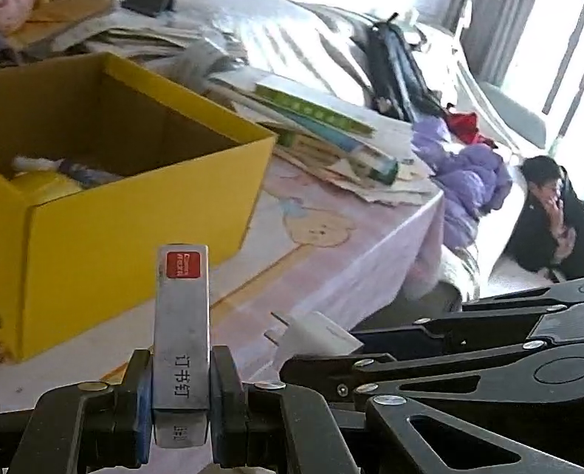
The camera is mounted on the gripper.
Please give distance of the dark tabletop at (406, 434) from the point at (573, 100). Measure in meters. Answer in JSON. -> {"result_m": null}
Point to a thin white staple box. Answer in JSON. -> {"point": [181, 331]}
